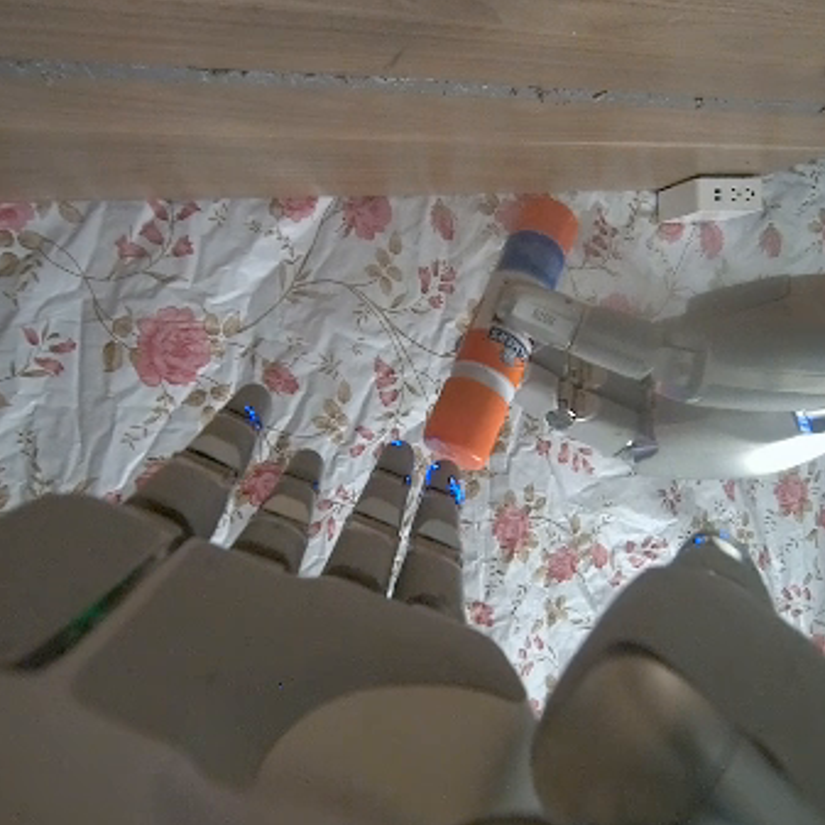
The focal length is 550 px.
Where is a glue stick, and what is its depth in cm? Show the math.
Pixel: (468, 414)
Endpoints: (473, 318), (532, 343)
Apparent size = sqrt((532 - 473)^2 + (343 - 318)^2) = 64 px
Real size ≈ 2.4 cm
Depth = focal length * real size / apparent size = 550 * 2.4 / 64 = 20.6 cm
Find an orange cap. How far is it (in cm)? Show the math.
Pixel: (544, 219)
Endpoints: (520, 208), (576, 233)
Apparent size = sqrt((576 - 520)^2 + (233 - 208)^2) = 61 px
Real size ≈ 2.5 cm
Depth = focal length * real size / apparent size = 550 * 2.5 / 61 = 22.5 cm
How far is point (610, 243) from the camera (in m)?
0.781
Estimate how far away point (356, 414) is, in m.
0.660
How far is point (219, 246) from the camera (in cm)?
59.8
